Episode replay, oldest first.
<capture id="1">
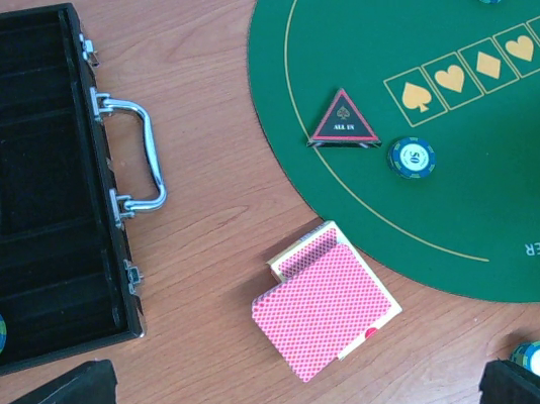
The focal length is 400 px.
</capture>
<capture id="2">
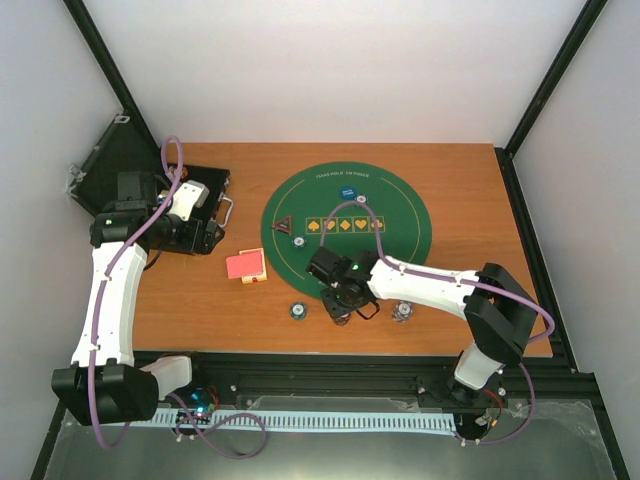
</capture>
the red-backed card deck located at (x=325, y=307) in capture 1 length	9.0 cm
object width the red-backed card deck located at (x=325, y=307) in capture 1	6.4 cm
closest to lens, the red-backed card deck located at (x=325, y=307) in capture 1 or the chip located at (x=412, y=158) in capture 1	the red-backed card deck
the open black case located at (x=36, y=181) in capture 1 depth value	32.1 cm
